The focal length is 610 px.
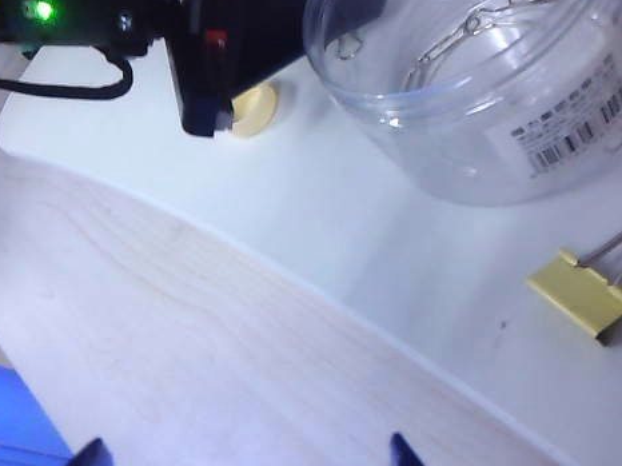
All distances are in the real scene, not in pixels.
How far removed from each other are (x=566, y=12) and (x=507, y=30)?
0.09 meters

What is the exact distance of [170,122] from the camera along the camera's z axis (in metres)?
0.35

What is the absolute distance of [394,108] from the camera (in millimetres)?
171

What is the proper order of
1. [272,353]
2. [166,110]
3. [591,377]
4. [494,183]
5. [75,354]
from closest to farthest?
[591,377] → [494,183] → [272,353] → [166,110] → [75,354]

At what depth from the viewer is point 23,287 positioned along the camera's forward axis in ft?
1.59

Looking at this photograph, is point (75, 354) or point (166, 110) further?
point (75, 354)

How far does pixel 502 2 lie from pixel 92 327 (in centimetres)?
32.0

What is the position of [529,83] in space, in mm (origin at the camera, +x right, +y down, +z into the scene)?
(57, -39, 157)

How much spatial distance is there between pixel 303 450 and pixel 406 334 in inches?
4.08

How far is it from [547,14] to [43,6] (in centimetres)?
16.1

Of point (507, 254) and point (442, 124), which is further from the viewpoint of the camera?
point (507, 254)

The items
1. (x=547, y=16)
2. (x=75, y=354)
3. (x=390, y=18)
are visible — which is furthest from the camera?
(x=75, y=354)

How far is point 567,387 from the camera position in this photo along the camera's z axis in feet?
0.58

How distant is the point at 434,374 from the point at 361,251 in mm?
56

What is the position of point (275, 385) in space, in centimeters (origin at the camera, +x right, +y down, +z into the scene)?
(-1.8, 7.6, 30.8)

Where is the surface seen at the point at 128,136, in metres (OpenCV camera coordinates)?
(-0.112, -0.059, 0.373)

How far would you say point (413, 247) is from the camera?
0.736 feet

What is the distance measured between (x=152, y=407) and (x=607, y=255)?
0.26 m

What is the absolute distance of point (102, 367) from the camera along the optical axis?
389 millimetres

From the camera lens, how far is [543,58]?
15.3 centimetres

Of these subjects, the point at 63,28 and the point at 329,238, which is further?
the point at 329,238

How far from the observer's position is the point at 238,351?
1.083 feet

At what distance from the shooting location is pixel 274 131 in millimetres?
298
